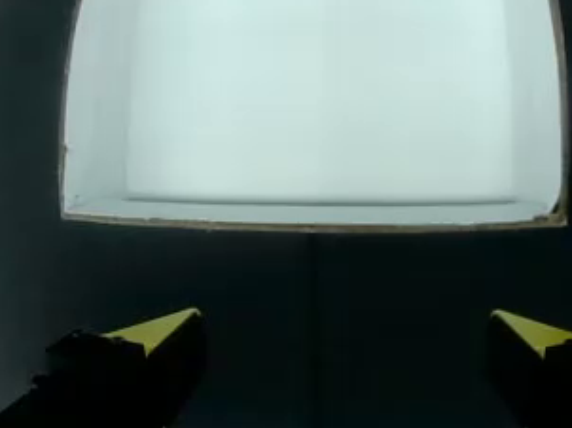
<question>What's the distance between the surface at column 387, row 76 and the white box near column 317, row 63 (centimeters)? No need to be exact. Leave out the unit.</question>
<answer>6</answer>
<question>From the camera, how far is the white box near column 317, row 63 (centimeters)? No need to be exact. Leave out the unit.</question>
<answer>34</answer>
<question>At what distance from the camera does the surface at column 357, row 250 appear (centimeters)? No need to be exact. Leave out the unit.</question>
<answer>35</answer>
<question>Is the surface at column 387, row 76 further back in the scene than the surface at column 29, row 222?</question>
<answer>no</answer>
